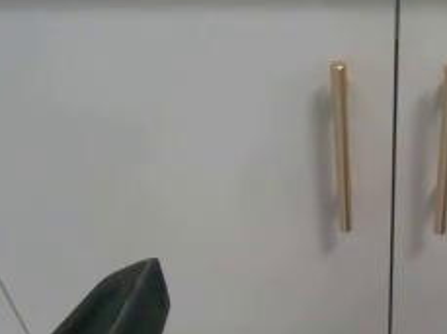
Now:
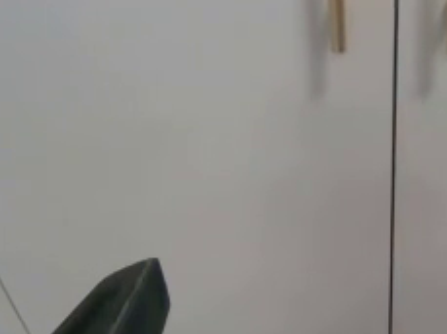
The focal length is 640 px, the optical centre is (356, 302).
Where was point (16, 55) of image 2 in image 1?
[79, 217]
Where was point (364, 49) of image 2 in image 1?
[367, 221]
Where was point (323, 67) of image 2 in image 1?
[333, 232]
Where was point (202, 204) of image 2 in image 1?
[228, 323]
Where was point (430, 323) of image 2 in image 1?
out of view
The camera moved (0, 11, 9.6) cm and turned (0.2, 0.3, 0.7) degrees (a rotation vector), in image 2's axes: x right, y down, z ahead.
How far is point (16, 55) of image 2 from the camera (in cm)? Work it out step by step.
Same point in image 1: (79, 217)
Lens distortion: small
With the camera's turn undone = (79, 217) rotated by (-0.2, -0.3, -0.7) degrees = (74, 222)
Parallax in y = 222 - 55 = 167 px
Pixels from centre = 222 - 302 = -80 px
Depth = (focal length × move down - pixels from centre × move ahead) / parallax = (640 × 11 - (-80) × 9.6) / 167 = (7040 - (-768)) / 167 = 7808 / 167 = 46.8 cm
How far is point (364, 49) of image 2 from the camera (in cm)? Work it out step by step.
Same point in image 1: (367, 221)
Lens distortion: small
With the camera's turn undone = (367, 221) rotated by (-0.2, -0.3, -0.7) degrees = (363, 223)
Parallax in y = 223 - 49 = 174 px
Pixels from centre = 223 - 302 = -79 px
Depth = (focal length × move down - pixels from centre × move ahead) / parallax = (640 × 11 - (-79) × 9.6) / 174 = (7040 - (-758.4)) / 174 = 7798.4 / 174 = 44.8 cm
